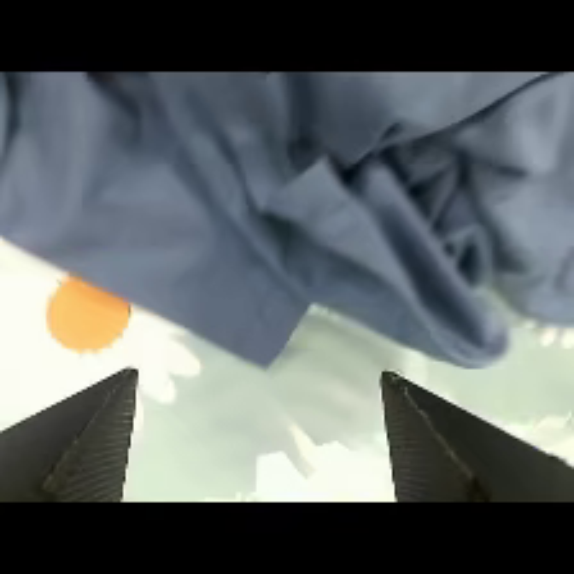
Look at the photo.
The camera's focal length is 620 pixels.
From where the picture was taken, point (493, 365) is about 39 cm away.
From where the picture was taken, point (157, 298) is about 29 cm away.
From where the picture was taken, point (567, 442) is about 43 cm away.
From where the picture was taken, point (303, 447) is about 34 cm away.
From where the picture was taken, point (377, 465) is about 36 cm away.
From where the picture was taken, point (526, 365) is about 40 cm away.
